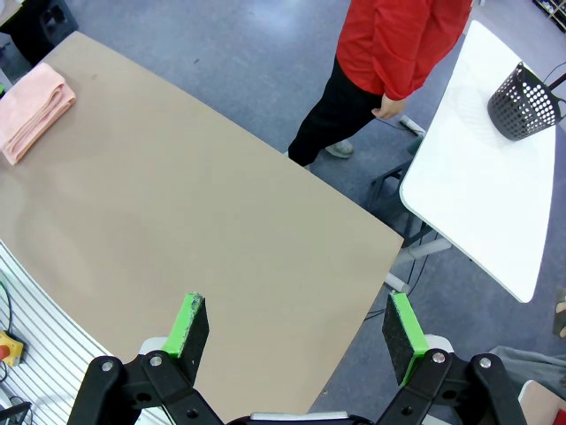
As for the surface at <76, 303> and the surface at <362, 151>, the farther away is the surface at <362, 151>.
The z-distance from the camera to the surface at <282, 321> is 66 cm.
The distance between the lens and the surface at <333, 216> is 74 cm.
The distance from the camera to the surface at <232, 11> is 202 cm.
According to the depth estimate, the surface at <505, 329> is 166 cm from the camera.
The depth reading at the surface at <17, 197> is 61 cm.
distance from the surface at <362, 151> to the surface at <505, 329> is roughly 151 cm
